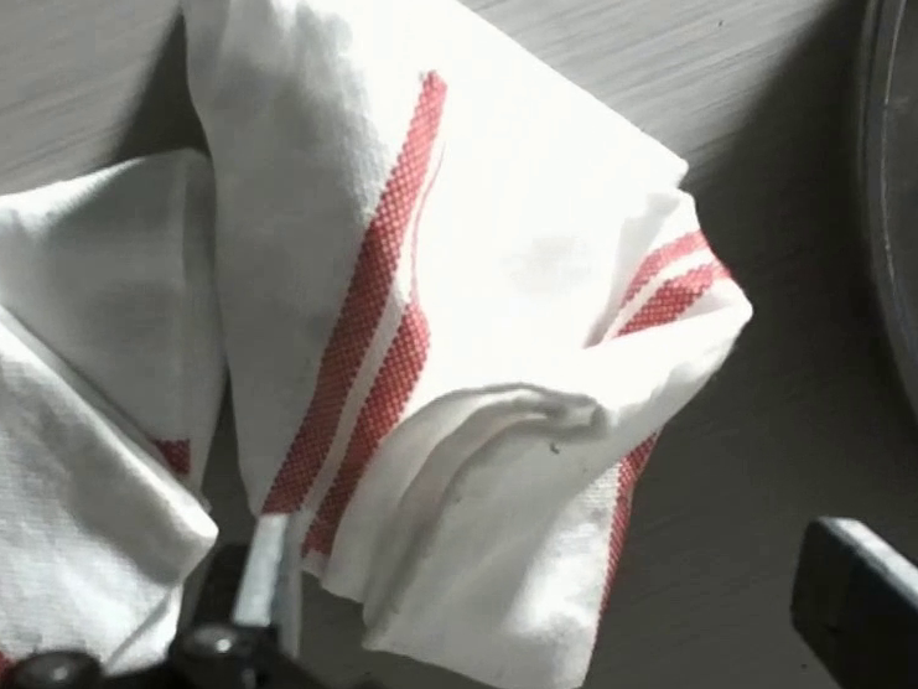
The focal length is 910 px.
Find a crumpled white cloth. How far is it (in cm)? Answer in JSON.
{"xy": [435, 359], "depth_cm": 22.3}
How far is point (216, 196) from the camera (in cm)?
25.7
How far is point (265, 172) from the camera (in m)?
0.226
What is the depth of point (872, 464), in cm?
28.2
